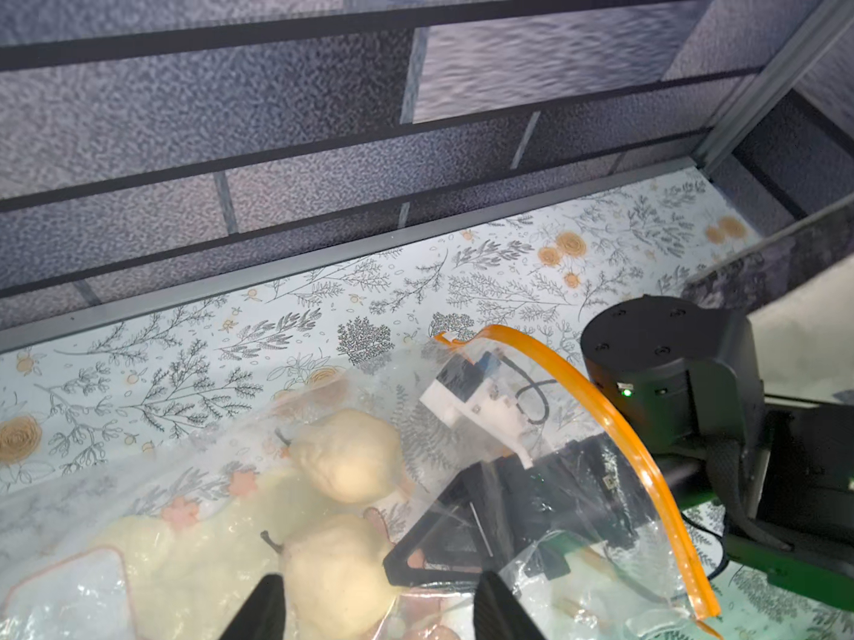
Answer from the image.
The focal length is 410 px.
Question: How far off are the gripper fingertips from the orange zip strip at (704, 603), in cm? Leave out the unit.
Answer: 20.6

